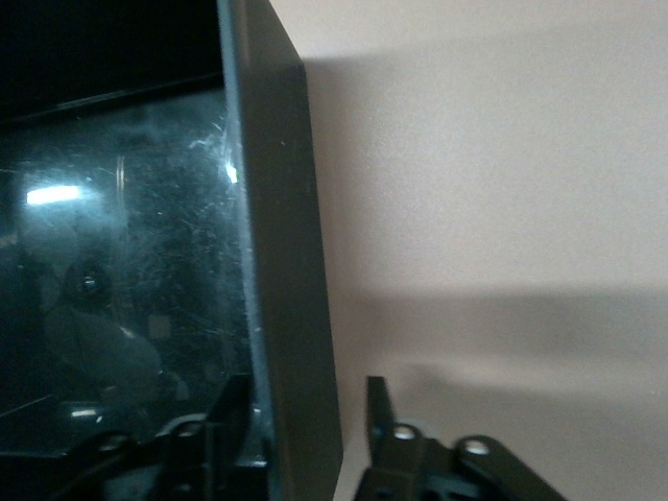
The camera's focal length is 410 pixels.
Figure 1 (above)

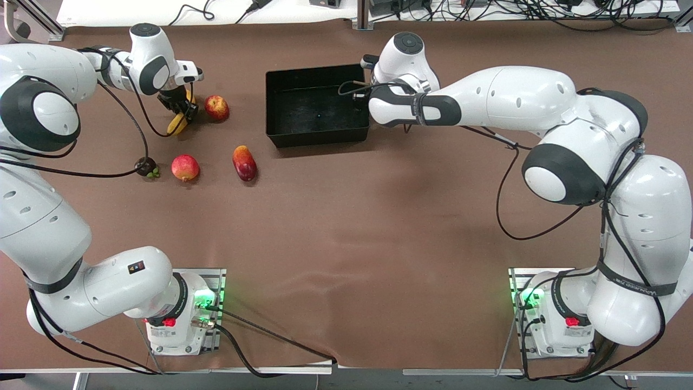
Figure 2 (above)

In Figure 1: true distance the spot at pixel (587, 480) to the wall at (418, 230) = 14.1 centimetres.
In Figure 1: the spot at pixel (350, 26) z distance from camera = 21.1 centimetres.
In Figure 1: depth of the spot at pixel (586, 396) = 18.6 centimetres.
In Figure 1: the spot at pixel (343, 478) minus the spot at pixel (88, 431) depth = -4.4 centimetres.
